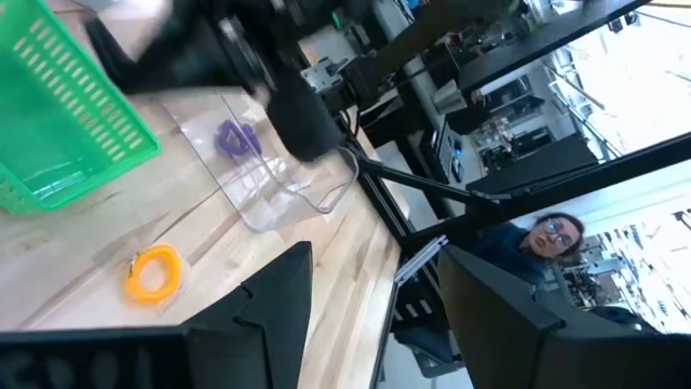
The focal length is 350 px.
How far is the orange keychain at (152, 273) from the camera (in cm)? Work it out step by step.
Real span ~ 5.3 cm
Opposite edges: (152, 247), (152, 304)
Span in pixels = 304 - 247 = 57 px
Depth = focal length * real span / span in pixels = 350 * 5.3 / 57 = 32.5 cm
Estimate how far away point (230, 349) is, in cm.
4.7
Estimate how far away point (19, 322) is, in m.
0.254
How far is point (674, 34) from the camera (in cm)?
281.4
